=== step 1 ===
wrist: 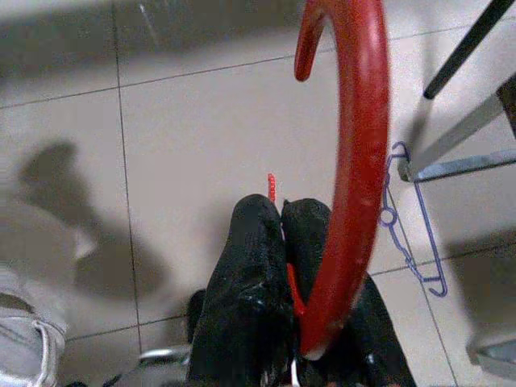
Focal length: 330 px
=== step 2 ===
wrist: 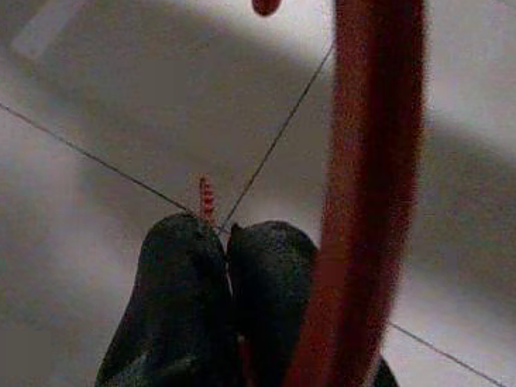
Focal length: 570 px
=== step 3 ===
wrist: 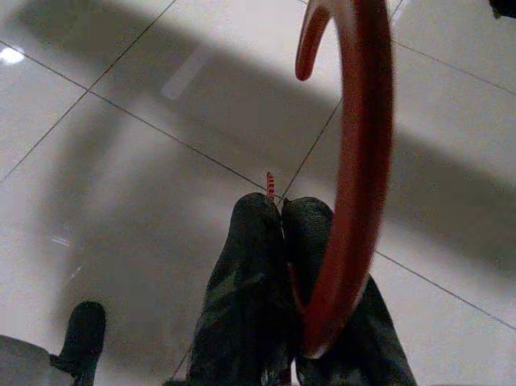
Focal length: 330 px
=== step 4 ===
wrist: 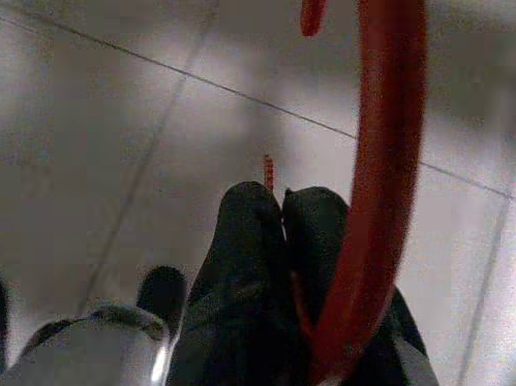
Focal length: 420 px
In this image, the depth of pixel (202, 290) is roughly 6.4 cm.
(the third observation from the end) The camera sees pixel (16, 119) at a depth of 77.0 cm.
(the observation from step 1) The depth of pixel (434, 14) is 85.5 cm.
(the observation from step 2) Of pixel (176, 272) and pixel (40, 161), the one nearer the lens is pixel (176, 272).
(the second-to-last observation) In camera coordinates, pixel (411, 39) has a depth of 86.3 cm.
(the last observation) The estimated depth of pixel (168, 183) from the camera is 63.2 cm.
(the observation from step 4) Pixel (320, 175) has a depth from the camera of 64.5 cm.
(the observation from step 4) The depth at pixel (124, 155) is 63.7 cm.
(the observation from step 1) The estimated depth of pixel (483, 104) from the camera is 46.2 cm.
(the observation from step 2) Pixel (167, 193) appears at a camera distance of 74.3 cm.
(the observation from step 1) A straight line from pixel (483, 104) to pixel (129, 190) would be 68.1 cm long.
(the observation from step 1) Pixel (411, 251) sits 68.0 cm from the camera.
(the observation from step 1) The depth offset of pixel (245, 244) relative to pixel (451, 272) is -59.9 cm.
